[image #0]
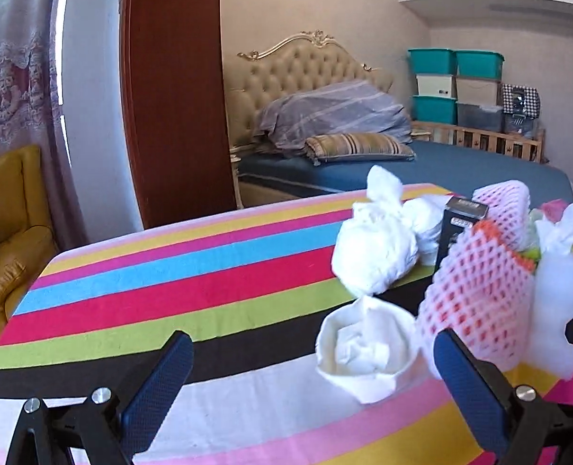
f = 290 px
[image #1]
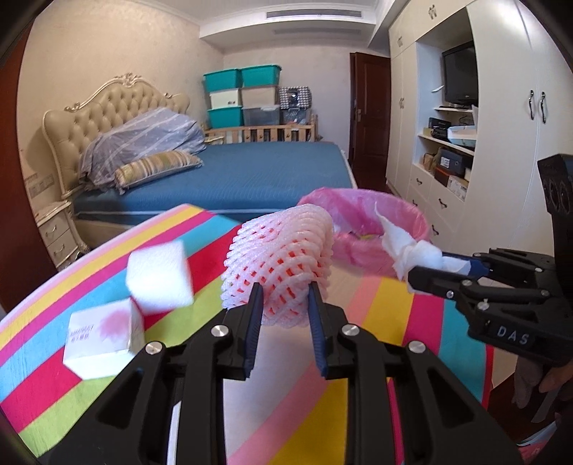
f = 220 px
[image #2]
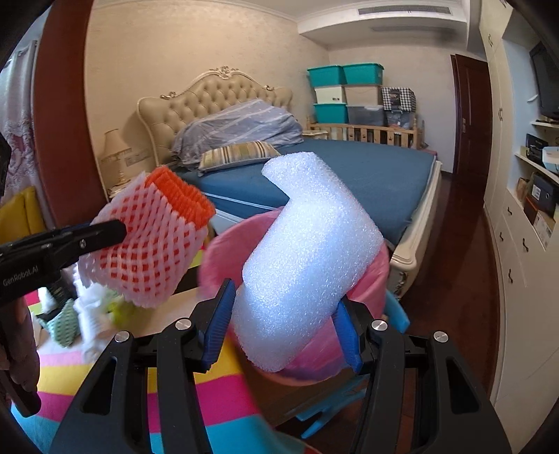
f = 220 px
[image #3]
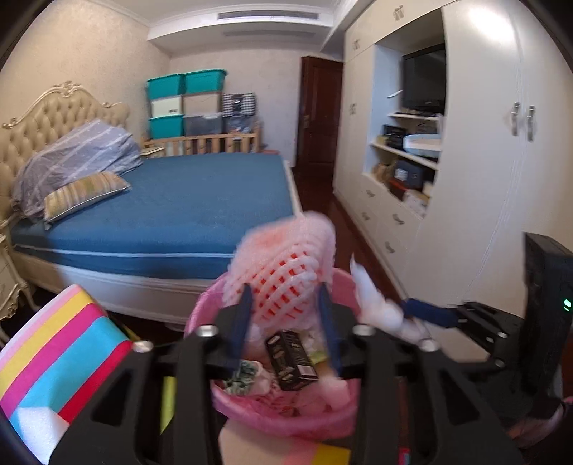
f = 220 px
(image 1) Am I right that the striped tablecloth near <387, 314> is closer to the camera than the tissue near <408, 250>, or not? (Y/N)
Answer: N
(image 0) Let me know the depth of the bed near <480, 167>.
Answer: About 51.1 inches
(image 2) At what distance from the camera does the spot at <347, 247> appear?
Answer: About 3.5 inches
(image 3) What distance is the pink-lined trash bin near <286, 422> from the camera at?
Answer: About 4.8 inches
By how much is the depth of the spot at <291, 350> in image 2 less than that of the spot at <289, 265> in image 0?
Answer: 9.5 inches
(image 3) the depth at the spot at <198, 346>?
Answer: About 2.8 inches
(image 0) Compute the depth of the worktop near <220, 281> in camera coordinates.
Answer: About 12.2 inches
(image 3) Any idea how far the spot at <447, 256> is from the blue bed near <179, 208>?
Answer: About 45.9 inches
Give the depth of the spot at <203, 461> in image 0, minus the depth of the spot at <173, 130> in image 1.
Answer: -55.9 inches
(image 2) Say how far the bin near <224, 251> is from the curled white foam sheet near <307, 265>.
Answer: About 9.2 inches
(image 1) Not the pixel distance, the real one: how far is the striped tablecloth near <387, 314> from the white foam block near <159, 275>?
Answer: About 9.2 inches
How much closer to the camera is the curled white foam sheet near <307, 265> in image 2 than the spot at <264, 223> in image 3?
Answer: 25.8 inches
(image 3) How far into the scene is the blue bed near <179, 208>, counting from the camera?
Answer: About 31.7 inches
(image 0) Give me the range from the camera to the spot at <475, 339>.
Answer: About 5.0 inches
